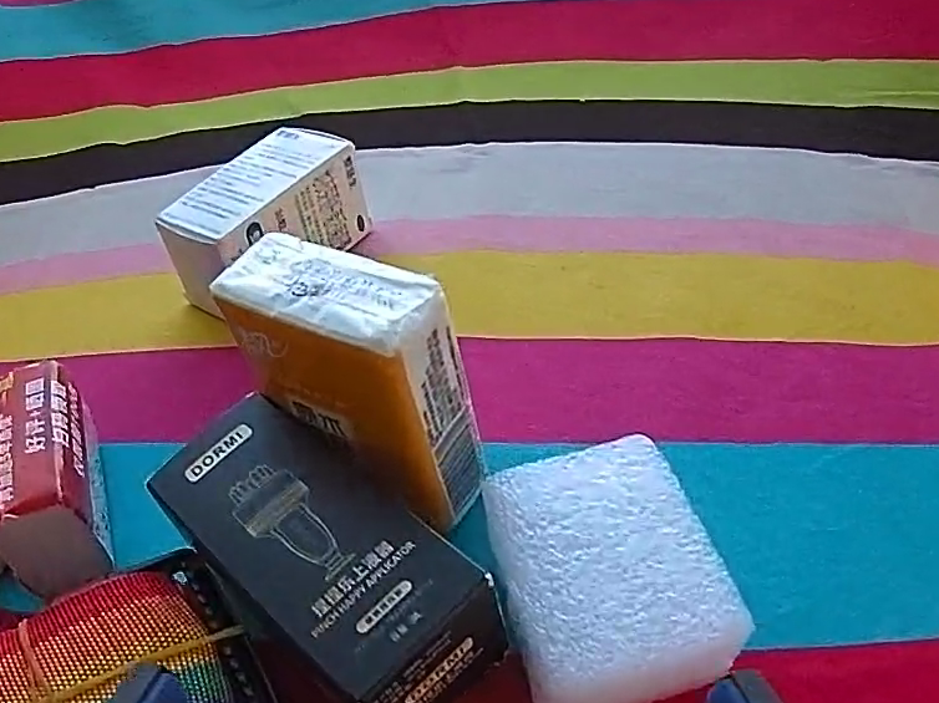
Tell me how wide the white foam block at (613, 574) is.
Close to 4.9 centimeters.
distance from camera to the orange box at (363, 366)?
Approximately 15.4 centimeters.
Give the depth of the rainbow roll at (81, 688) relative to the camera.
Roughly 15.2 centimeters.
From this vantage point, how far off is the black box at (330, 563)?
About 16.0 centimeters.
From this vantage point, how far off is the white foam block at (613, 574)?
That's 16.3 centimeters.
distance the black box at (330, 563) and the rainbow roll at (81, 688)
~6.4 centimeters
